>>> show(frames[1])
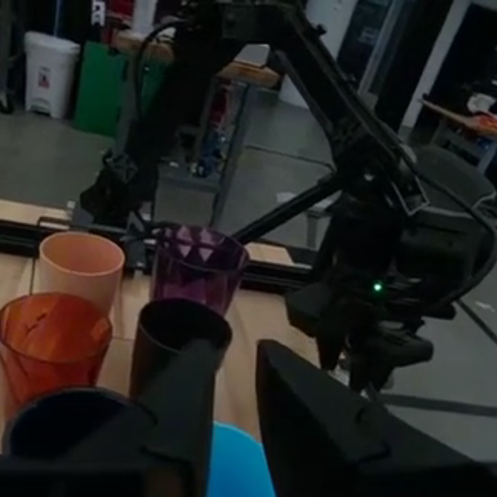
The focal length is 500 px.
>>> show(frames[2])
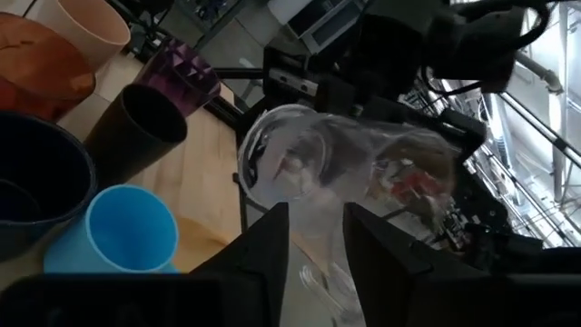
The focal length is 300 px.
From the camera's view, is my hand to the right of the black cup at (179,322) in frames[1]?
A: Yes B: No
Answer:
A
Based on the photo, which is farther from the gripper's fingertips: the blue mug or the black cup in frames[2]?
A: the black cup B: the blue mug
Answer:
B
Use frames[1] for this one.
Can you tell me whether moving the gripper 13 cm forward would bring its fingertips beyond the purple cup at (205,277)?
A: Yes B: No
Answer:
B
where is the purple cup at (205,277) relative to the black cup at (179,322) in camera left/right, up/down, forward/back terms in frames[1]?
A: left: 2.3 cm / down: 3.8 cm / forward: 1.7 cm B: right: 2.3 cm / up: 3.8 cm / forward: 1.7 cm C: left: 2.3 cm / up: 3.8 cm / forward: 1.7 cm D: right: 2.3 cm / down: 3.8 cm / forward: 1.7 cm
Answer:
B
